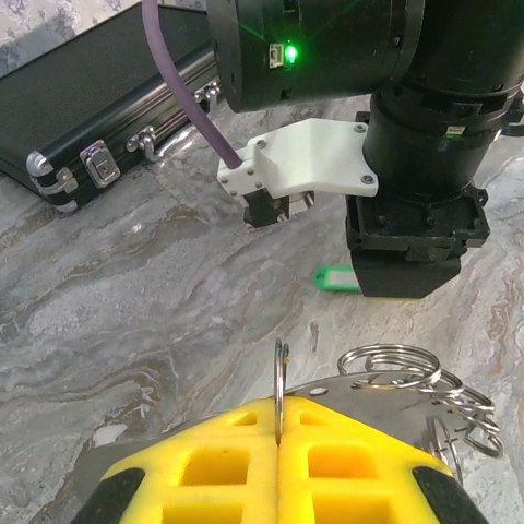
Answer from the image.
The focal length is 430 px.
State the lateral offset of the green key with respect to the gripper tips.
4.4 cm right
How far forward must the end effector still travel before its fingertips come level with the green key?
21.3 cm
